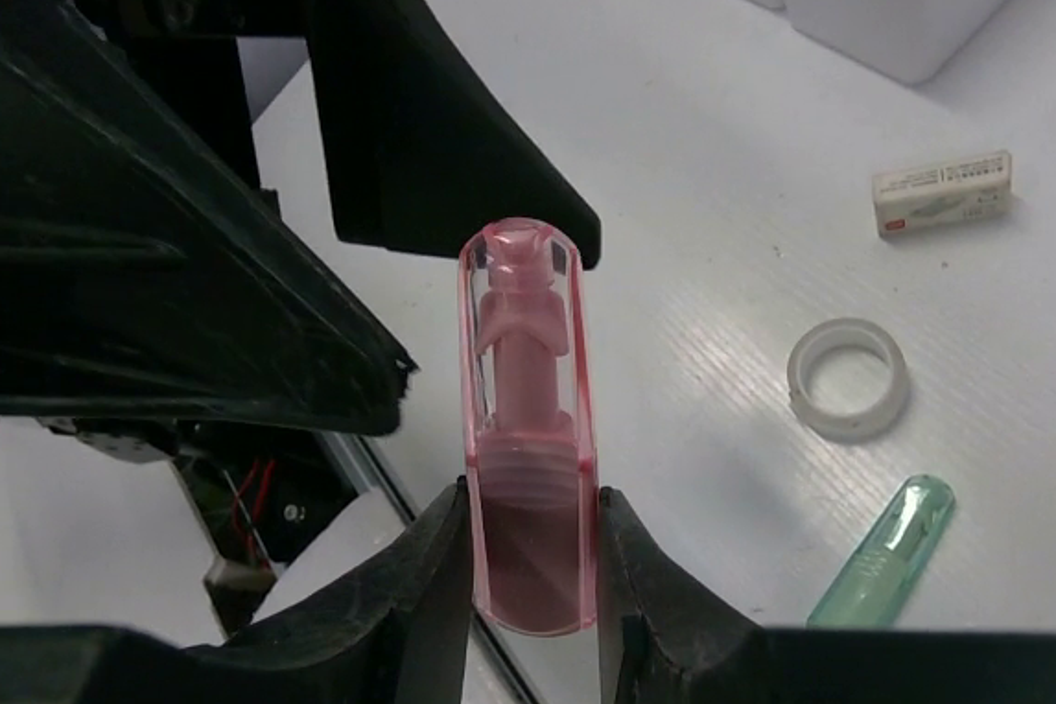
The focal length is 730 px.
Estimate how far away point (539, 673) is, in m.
0.360
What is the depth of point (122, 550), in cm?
52.6
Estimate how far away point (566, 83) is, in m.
0.458
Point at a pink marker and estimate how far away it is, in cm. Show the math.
Pixel: (524, 358)
Edge pixels: (466, 431), (591, 423)
Span in pixels = sqrt((591 - 466)^2 + (431 - 423)^2) = 125 px
Real span ≈ 2.3 cm
Distance = focal length * real span / span in pixels = 730 * 2.3 / 125 = 13.4 cm
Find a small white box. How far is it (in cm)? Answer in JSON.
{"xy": [950, 192], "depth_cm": 30.8}
